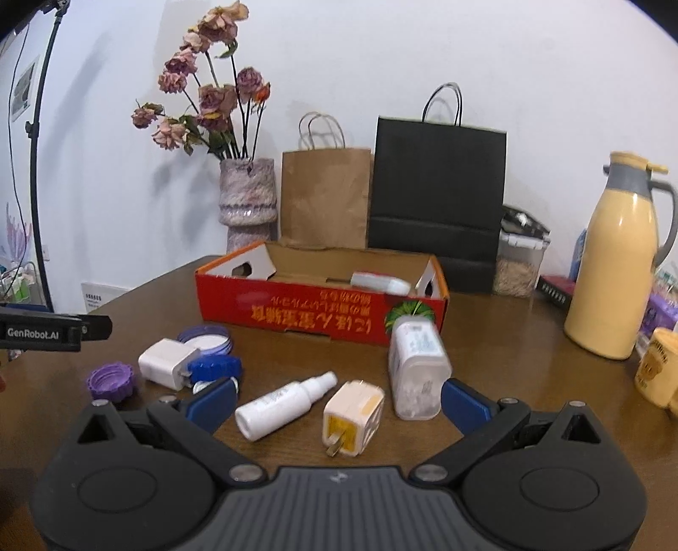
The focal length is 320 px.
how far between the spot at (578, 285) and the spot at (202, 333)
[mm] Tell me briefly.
563 millimetres
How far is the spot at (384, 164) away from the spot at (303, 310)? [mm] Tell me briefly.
Best guess: 339 millimetres.
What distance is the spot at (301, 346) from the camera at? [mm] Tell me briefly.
Depth: 368 millimetres.
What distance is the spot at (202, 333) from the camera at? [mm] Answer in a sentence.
The camera is 370 millimetres from the spot at (202, 333).
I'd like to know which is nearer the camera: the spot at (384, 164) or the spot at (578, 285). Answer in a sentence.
The spot at (578, 285) is nearer.
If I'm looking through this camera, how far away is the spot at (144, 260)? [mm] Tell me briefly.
879 millimetres.
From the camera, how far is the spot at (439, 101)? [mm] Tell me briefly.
Approximately 553 millimetres.
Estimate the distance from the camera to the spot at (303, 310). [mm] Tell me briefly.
Approximately 377 millimetres.
